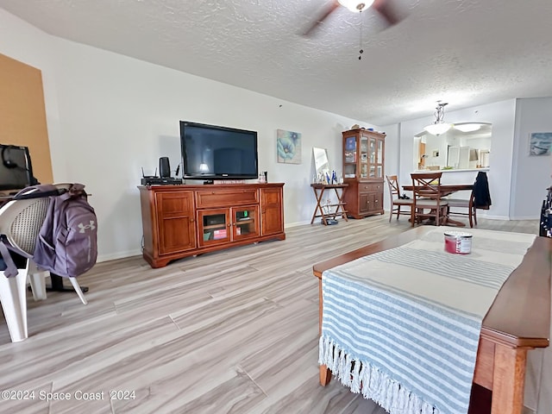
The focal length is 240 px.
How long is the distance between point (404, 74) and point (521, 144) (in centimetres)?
345

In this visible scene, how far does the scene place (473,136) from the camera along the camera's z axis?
295 inches

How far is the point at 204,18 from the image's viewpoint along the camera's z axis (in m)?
2.16

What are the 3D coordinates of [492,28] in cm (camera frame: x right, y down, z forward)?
(213, -176, 238)

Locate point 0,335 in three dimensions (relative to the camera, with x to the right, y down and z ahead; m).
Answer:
(-1.63, 0.76, 1.43)

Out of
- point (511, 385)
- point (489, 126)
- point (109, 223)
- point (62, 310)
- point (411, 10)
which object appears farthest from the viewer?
point (489, 126)

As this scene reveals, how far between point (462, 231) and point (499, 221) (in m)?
4.81

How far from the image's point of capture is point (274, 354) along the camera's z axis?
122 cm

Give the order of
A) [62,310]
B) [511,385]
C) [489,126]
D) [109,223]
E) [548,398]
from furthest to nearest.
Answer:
1. [489,126]
2. [109,223]
3. [62,310]
4. [548,398]
5. [511,385]

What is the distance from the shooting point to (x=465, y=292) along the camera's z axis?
2.55 ft

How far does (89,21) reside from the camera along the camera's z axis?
7.13 feet

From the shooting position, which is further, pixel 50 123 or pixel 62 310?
pixel 50 123

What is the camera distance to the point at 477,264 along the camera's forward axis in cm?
104

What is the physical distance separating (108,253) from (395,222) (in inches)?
193

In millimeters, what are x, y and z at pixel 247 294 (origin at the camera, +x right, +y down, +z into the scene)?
(-216, 675, 1857)

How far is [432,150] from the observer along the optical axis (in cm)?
722

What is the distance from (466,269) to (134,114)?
337 centimetres

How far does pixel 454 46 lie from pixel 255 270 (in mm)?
3290

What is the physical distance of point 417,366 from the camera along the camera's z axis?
2.34 feet

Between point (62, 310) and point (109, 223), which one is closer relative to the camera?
point (62, 310)

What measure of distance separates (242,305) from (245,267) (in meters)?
0.76

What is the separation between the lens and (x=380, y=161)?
19.5 ft

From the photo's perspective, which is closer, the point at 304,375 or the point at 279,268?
the point at 304,375
